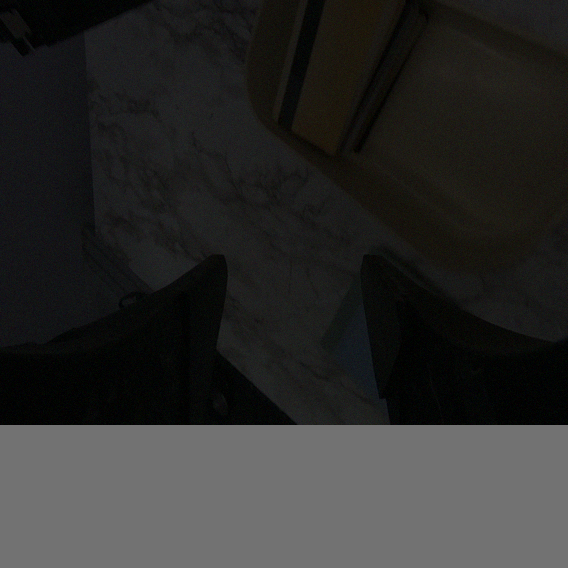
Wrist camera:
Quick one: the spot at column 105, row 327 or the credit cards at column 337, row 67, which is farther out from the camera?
credit cards at column 337, row 67
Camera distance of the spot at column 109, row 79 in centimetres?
47.4
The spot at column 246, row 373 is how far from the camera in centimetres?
38.6
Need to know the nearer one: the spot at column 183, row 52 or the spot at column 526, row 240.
spot at column 526, row 240
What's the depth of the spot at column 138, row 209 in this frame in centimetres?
48.5
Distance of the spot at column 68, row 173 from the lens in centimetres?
59.2
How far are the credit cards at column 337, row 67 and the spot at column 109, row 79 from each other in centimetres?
36.8
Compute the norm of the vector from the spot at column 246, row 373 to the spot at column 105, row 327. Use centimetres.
33.4
